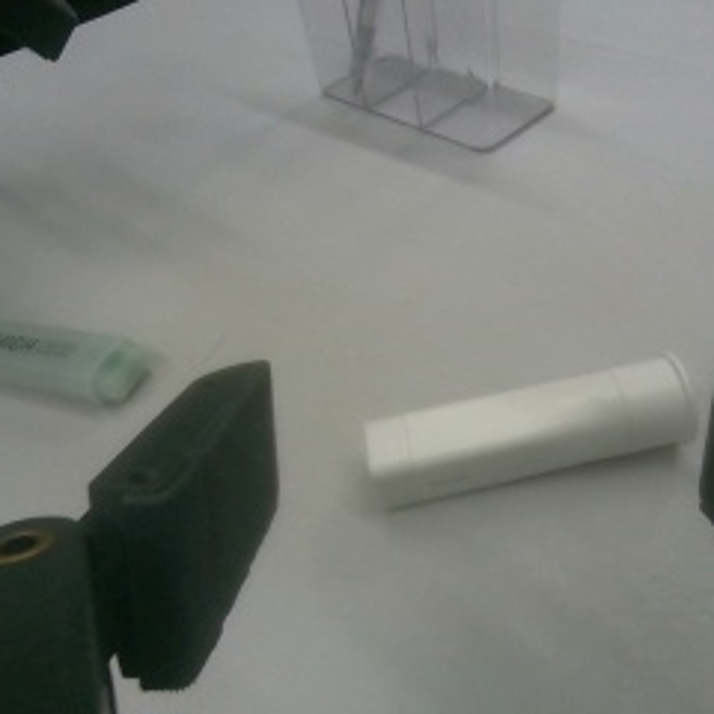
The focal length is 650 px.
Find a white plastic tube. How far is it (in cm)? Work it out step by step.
Position in the image: (459, 447)
Edge pixels: (371, 467), (690, 395)
Apparent size = √((690 - 371)² + (467 - 395)²) = 327 px
Actual size ≈ 8.7 cm
Depth = focal length · actual size / apparent size = 650 · 8.7 / 327 = 17.3 cm
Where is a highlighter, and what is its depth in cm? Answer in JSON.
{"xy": [69, 364], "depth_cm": 22.1}
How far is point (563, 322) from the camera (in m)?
0.227
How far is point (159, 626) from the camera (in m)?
0.067
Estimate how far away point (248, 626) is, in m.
0.167
